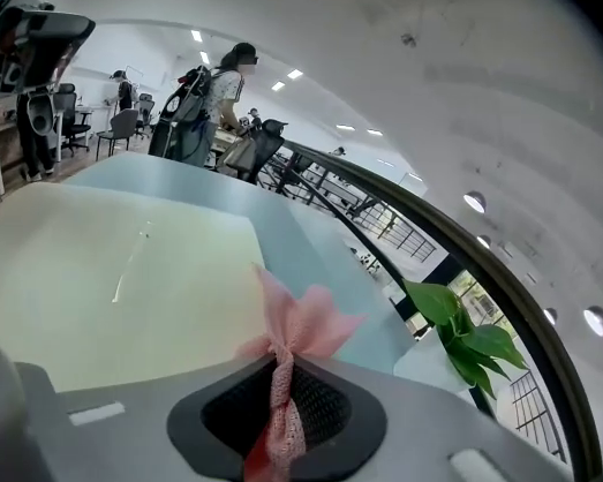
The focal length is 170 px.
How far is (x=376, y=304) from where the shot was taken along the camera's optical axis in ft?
1.185

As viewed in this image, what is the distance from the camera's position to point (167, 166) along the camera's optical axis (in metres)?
0.441

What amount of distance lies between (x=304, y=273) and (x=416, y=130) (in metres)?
4.655

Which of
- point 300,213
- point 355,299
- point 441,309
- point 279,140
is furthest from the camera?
point 279,140

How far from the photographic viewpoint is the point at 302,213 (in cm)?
67.1

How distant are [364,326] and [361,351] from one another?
6.0cm

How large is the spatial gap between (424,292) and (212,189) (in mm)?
523

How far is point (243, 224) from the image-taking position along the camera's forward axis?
23.7 centimetres

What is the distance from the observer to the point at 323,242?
515mm

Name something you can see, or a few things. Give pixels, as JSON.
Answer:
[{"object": "pink cloth", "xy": [295, 334]}]

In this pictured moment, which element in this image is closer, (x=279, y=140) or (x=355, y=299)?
(x=355, y=299)

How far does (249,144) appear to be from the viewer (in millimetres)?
1535

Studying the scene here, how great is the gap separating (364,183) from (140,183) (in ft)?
2.475

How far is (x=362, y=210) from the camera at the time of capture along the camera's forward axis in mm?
4502

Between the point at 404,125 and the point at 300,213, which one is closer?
the point at 300,213

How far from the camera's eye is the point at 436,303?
0.189 m

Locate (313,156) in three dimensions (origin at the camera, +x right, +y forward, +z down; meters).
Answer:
(0.084, 1.147, -0.575)

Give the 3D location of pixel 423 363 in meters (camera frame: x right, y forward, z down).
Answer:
(0.175, 0.180, 0.160)
